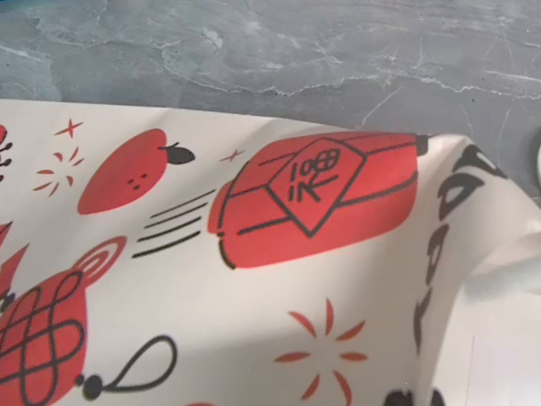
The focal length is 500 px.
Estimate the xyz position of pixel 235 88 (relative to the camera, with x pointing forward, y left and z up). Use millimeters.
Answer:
(381, 22, 78)

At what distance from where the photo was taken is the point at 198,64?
0.399 meters

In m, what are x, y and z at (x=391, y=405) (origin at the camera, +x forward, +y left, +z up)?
(0.091, -0.022, -0.033)

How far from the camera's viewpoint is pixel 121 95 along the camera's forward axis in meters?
0.399

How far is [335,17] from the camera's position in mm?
395

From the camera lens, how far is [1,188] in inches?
14.86

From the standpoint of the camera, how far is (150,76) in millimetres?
403

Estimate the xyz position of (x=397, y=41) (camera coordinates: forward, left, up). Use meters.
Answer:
(0.372, -0.096, 0.117)

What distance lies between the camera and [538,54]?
33.7 centimetres

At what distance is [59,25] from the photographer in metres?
0.445

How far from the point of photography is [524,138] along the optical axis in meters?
0.310

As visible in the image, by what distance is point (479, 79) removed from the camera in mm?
339

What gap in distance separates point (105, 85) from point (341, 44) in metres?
0.172
